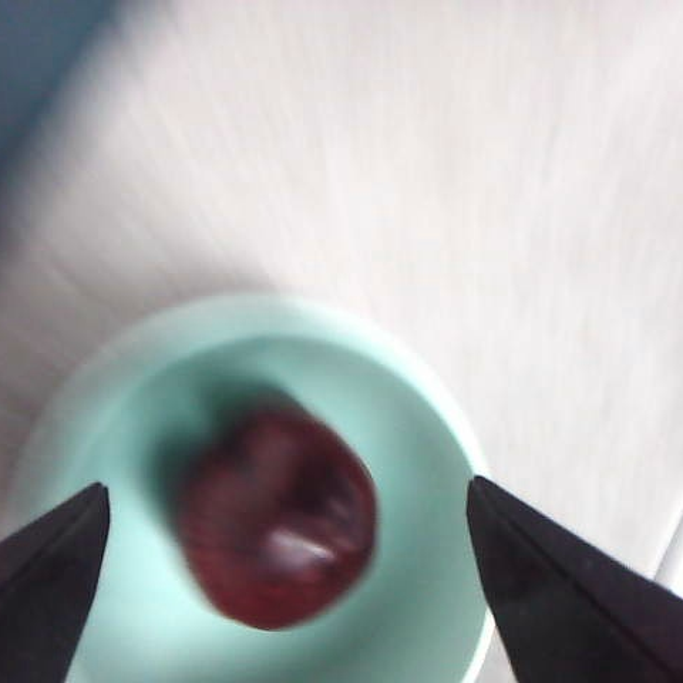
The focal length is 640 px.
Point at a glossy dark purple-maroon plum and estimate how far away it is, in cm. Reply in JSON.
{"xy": [278, 497], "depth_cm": 16.9}
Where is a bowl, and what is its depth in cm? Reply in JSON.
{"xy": [427, 612], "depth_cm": 19.2}
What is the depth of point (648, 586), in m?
0.08
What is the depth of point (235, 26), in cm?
23.7
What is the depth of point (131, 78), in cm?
23.0
